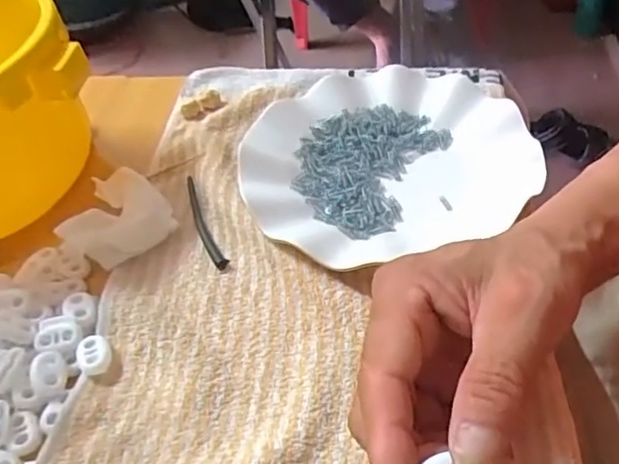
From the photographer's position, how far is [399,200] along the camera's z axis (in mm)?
374

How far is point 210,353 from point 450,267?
14.5cm

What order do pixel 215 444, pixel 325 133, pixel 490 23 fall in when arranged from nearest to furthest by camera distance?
pixel 215 444 < pixel 325 133 < pixel 490 23

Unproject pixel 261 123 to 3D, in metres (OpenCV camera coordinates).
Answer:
(-0.029, -0.073, 0.416)

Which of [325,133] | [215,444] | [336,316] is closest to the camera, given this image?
[215,444]

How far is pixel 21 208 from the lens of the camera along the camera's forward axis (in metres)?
0.393

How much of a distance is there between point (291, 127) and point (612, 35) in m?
1.248

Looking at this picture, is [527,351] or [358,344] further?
[358,344]

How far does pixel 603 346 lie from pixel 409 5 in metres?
0.996

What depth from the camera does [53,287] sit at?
362mm

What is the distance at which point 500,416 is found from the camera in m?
0.201

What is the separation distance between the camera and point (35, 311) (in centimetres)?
35.1

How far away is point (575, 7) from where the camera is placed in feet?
4.642

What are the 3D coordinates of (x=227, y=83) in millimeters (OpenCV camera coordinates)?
(-62, -119, 500)

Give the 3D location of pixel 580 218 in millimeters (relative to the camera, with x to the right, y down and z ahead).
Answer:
(127, -6, 269)

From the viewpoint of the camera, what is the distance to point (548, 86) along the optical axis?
4.320 feet

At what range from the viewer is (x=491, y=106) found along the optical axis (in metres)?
0.406

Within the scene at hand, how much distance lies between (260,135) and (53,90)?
118mm

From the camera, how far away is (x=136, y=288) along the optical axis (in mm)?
358

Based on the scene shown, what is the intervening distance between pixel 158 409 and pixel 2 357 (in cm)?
8.3

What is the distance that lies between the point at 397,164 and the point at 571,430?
0.650 feet

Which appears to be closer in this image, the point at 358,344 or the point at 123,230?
the point at 358,344

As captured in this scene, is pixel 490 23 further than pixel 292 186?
Yes
